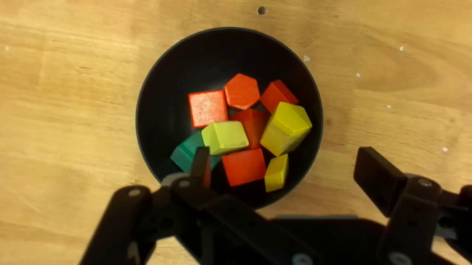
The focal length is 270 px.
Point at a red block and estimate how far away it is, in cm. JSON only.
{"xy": [243, 163], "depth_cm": 26.9}
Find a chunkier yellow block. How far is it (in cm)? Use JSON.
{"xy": [223, 134], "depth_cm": 25.9}
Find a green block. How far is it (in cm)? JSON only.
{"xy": [182, 155], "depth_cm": 27.0}
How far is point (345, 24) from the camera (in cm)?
31.6
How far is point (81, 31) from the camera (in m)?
0.32
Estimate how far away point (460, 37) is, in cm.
31.5
